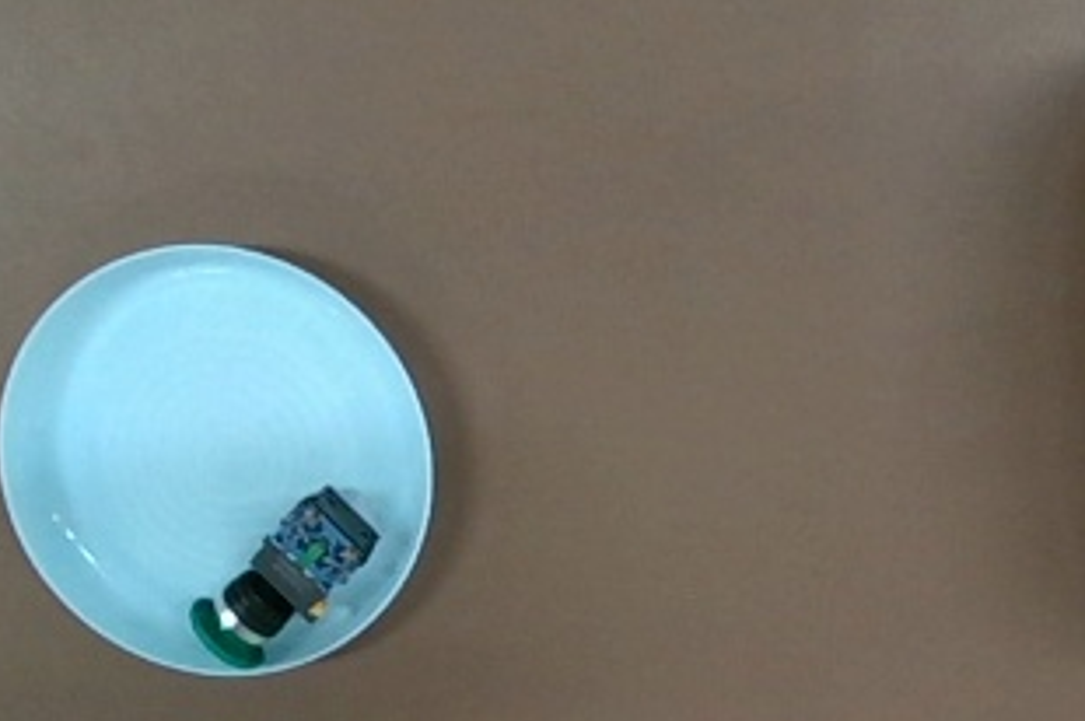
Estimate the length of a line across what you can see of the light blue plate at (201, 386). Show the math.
True span ≈ 18.4 cm
Edges: (1, 460), (432, 460)
Span in pixels = 432 - 1 = 431 px
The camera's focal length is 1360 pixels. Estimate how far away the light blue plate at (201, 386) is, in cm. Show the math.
Depth = focal length · true span / span in pixels = 1360 · 18.4 / 431 = 58.1 cm
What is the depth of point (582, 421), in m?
0.57
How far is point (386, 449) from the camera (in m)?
0.58
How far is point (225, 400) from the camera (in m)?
0.58
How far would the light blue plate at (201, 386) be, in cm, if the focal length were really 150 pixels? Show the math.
Depth = focal length · true span / span in pixels = 150 · 18.4 / 431 = 6.4 cm
